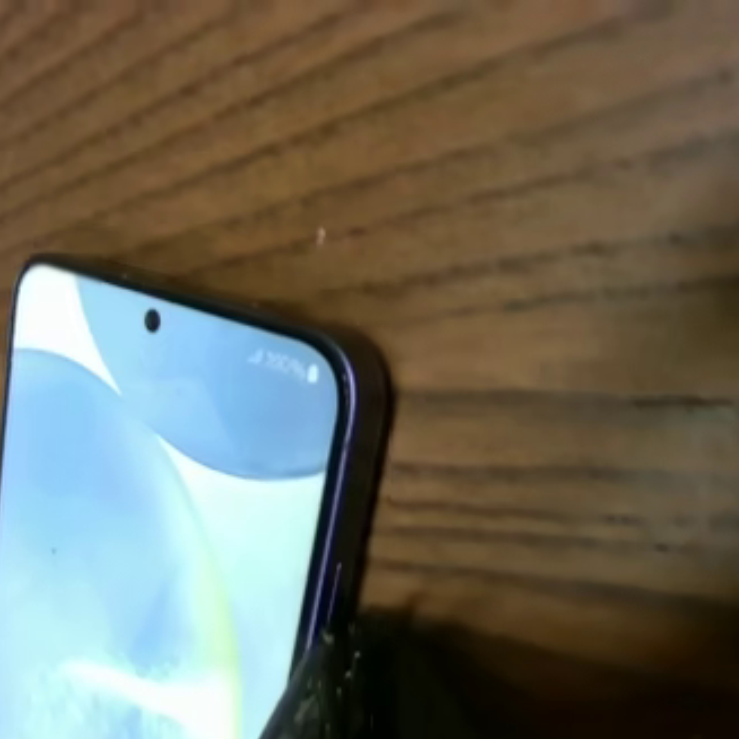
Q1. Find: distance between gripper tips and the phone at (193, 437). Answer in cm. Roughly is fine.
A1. roughly 4 cm

